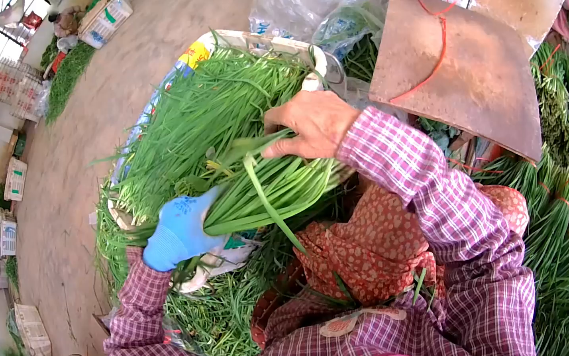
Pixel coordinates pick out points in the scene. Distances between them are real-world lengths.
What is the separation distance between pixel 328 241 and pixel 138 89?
1.434m

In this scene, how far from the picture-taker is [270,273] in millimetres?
697

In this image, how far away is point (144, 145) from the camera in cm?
67.0

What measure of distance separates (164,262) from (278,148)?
0.199m

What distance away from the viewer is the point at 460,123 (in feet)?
1.229

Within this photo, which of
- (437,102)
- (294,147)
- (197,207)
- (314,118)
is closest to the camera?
(314,118)

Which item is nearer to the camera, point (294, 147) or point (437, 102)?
point (294, 147)

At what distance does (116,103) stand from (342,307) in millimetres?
1743

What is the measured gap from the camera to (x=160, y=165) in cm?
63.1

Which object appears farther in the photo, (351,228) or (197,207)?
(351,228)

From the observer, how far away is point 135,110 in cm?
123.3

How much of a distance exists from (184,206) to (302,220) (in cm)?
46.5

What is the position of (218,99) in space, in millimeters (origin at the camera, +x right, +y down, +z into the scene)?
(-173, -207, 607)

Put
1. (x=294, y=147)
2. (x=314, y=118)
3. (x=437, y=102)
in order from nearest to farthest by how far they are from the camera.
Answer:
1. (x=314, y=118)
2. (x=294, y=147)
3. (x=437, y=102)

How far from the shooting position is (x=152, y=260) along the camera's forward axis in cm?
26.0

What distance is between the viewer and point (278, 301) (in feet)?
1.617

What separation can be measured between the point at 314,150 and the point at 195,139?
44.5 centimetres

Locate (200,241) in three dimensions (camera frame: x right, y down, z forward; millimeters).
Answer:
(-111, 83, 301)

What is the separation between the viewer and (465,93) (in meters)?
0.379

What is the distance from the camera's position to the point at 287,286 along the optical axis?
500 millimetres

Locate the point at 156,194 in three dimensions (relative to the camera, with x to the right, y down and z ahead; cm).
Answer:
(-35.4, 4.4, 61.1)

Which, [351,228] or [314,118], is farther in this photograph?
[351,228]

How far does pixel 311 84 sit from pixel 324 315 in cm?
46.5
